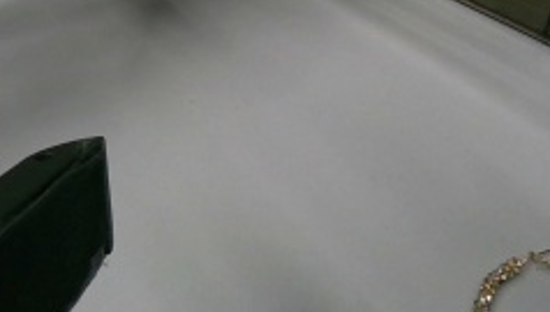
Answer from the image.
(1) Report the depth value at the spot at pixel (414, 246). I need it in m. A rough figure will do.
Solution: 0.17 m
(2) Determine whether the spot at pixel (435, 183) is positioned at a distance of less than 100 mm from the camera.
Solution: no
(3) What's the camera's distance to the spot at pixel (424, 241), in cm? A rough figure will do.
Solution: 17 cm
